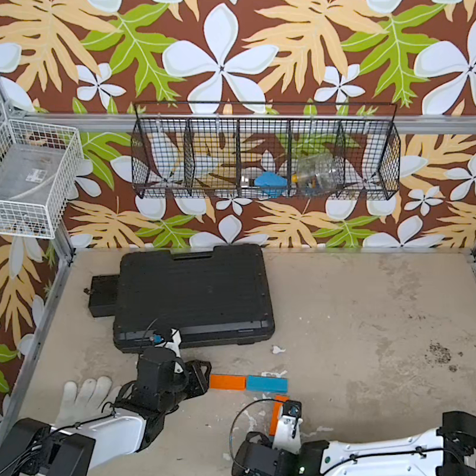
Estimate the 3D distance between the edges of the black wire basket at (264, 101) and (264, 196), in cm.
21.0
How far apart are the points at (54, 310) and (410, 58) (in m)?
1.02
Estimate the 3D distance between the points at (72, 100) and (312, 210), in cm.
62.9
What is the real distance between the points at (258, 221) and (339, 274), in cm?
26.9
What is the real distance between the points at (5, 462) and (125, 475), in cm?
42.7
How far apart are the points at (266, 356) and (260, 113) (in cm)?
54.8
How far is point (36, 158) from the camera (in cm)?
92.9
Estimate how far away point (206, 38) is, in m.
0.83
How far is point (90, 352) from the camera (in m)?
1.03
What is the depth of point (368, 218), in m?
1.19
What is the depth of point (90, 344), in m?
1.03
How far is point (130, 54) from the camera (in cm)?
85.3
